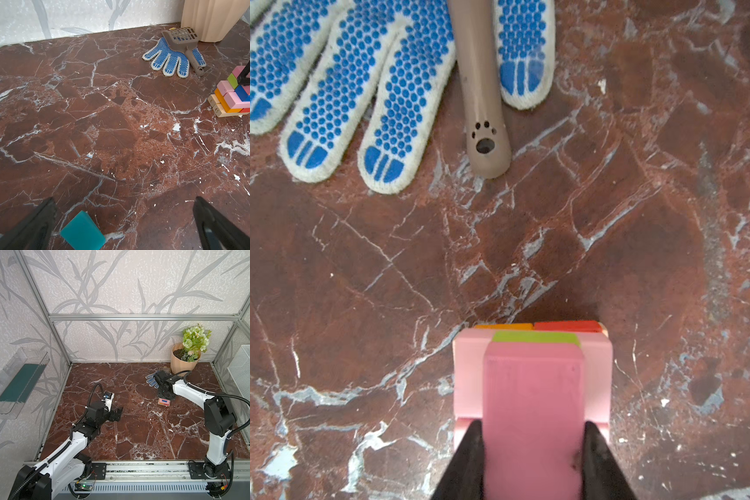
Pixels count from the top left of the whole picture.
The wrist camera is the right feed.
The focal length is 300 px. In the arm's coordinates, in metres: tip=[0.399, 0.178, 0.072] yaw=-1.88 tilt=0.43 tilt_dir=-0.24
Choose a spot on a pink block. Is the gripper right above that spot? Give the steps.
Pink block: pixel (531, 400)
Where the gripper would land: (525, 435)
Gap right in the picture ≈ 0.002 m
Gap up in the picture ≈ 0.016 m
Picture right, in the arm's axes = (cos(yaw), sin(yaw)) = (cos(-1.88), sin(-1.88)) = (-0.304, -0.953)
Picture up, in the arm's axes = (-sin(yaw), cos(yaw)) = (0.953, -0.304)
Move = gap right × picture right + gap up × picture up = 0.002 × (-0.304, -0.953) + 0.016 × (0.953, -0.304) = (0.015, -0.007) m
Goal = tip + move = (0.399, 0.178) + (0.015, -0.007) = (0.414, 0.171) m
Length of the move = √(0.015² + (-0.007)²) = 0.017 m
Lined up (within 0.02 m)? 0.017 < 0.02, so yes
